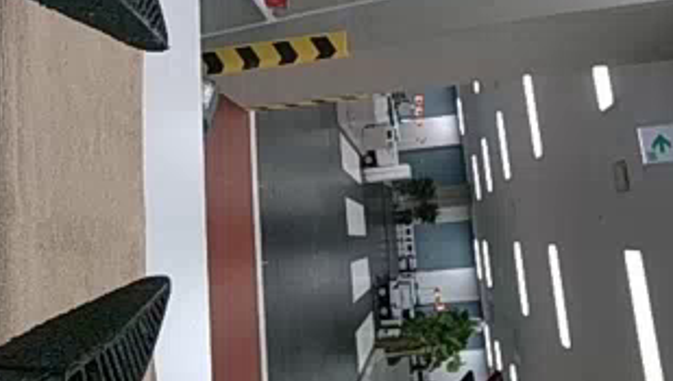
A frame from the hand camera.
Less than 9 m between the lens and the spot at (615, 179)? Yes
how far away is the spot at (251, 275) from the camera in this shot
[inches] The camera is 125.4 in from the spot at (251, 275).
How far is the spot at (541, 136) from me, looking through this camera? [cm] Roughly 604.1 cm from the viewpoint.
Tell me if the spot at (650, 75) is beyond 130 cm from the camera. Yes
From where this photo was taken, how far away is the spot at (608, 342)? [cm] 448.5 cm, roughly.
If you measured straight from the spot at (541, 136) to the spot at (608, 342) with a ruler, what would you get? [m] Best guess: 2.668 m.
